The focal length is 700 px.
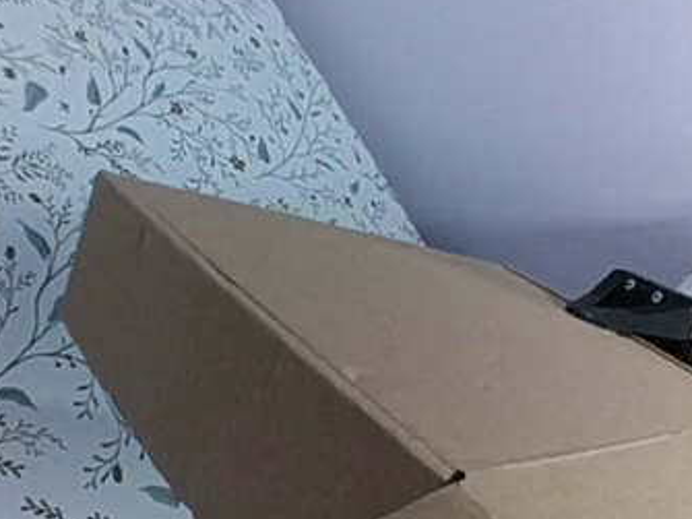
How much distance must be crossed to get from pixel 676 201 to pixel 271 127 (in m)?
0.47

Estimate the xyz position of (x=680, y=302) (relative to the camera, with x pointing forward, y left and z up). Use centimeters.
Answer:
(36.3, -18.7, -2.3)

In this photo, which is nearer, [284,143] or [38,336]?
[38,336]

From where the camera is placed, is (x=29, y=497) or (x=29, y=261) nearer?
(x=29, y=497)

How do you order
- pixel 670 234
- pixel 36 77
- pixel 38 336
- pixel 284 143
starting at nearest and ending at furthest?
pixel 38 336 < pixel 36 77 < pixel 284 143 < pixel 670 234

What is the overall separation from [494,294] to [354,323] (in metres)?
0.14

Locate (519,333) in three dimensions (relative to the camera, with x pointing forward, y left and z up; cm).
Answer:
(25.1, -6.3, -2.7)

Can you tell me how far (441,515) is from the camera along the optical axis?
0.11 m

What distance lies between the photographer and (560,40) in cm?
77.5

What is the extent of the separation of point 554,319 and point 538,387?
5.11 inches

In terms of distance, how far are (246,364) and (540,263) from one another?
734 mm

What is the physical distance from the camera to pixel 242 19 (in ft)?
2.53

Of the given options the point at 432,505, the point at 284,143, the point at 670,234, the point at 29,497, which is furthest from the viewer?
the point at 670,234

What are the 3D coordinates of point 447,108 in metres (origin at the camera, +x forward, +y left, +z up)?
(0.853, -0.125, 0.187)

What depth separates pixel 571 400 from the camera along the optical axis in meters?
0.20

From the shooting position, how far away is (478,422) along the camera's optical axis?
14.9cm

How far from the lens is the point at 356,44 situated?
2.893 feet

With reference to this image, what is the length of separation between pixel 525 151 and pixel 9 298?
0.63 meters

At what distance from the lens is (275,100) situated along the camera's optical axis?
2.428 feet

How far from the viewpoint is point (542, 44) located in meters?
0.79

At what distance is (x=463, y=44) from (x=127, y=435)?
2.049ft

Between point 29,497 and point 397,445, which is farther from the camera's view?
point 29,497

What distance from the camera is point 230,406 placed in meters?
0.17
